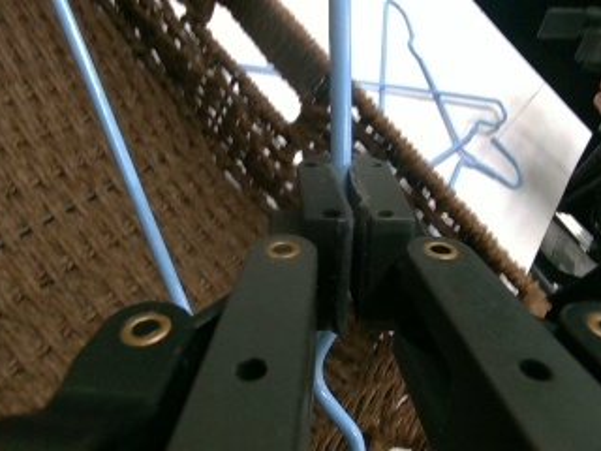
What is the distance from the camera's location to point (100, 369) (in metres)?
0.055

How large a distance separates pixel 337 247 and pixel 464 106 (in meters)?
0.447

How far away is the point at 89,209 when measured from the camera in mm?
226

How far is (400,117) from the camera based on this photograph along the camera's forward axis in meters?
0.401

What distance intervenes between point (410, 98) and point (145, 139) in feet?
0.921

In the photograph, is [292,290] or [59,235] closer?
[292,290]

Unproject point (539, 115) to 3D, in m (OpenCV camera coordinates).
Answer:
(0.328, -0.150, 0.546)

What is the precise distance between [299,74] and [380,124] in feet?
0.167

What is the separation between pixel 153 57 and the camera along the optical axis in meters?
0.279

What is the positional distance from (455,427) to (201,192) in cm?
22.5

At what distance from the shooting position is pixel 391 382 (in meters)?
0.250

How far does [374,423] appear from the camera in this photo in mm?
244

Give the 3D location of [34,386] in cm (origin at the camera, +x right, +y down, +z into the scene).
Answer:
(-11.8, 7.2, 18.4)

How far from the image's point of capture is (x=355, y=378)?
256 mm

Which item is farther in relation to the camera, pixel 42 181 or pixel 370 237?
pixel 42 181

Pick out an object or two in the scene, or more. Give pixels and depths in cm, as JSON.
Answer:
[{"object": "woven basket floor", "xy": [6, 188], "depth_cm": 21.1}]

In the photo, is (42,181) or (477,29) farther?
(477,29)

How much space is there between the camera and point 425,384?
73 millimetres
